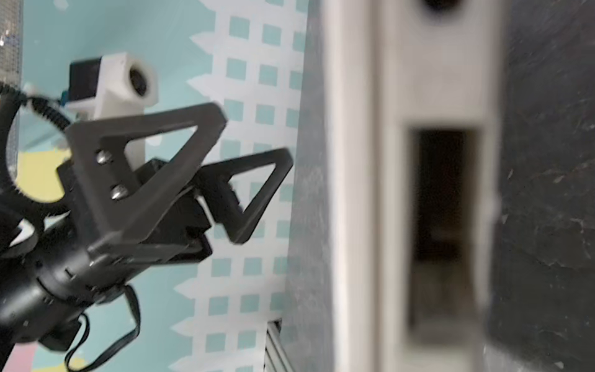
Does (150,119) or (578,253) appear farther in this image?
(150,119)

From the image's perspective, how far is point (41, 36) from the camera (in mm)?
633

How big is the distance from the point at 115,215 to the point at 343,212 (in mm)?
220

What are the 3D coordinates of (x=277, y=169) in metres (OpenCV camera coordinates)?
(-0.013, -0.013, 0.351)

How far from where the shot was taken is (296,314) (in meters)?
0.605

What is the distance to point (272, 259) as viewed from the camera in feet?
2.439

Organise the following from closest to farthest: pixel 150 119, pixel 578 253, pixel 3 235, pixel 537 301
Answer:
1. pixel 578 253
2. pixel 537 301
3. pixel 150 119
4. pixel 3 235

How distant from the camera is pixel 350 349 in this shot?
4.8 cm

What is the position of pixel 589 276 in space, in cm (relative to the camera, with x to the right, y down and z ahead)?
(13.2, 3.8, 16.4)

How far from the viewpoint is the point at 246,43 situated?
69.5 centimetres

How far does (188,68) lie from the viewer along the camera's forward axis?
2.227 ft

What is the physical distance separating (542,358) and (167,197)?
0.215m

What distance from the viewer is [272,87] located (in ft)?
2.334

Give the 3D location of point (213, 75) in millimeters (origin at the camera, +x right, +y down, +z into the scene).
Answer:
(-120, -158, 688)

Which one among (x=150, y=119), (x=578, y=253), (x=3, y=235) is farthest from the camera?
(x=3, y=235)

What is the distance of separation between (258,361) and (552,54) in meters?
0.695

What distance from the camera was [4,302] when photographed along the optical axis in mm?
320

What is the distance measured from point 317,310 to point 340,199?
1.622 ft

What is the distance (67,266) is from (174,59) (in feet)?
1.405

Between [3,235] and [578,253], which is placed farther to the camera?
[3,235]

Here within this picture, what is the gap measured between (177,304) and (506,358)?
587mm

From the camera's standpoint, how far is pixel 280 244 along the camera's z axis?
2.442ft

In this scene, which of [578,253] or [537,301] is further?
[537,301]
